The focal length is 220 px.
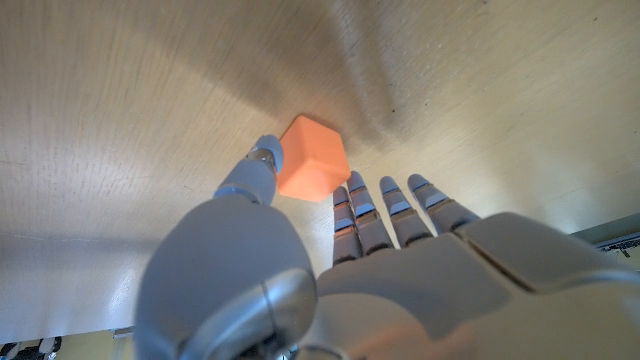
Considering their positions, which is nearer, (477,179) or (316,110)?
(316,110)

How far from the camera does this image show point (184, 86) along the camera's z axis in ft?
0.43

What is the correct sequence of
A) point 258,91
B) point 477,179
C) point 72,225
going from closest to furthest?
point 258,91 < point 72,225 < point 477,179

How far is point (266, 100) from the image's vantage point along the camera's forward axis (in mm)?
147

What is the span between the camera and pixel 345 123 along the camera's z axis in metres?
0.18

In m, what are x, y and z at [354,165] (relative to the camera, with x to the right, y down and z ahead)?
(0.034, -0.024, 0.224)

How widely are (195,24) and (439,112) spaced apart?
179mm

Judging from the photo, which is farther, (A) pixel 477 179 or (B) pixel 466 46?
(A) pixel 477 179

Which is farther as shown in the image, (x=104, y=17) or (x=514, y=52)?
(x=514, y=52)

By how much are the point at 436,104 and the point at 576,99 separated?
14.7 centimetres

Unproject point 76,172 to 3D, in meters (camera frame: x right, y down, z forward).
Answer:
(-0.190, -0.014, 0.171)

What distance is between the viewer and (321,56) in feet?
0.43

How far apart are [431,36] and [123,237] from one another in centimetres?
35.7

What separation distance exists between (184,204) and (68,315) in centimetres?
55.2

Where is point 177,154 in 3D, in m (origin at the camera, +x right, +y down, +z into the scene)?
(-0.112, -0.027, 0.173)

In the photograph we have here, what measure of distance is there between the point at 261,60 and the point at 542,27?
0.18m

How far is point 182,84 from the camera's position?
0.13 m

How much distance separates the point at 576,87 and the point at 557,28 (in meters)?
0.09

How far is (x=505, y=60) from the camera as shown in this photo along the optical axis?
156 mm

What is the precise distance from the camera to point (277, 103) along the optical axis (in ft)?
0.49

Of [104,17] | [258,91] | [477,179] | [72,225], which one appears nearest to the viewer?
[104,17]

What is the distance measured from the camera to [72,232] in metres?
0.24

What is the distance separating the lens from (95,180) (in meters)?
0.18
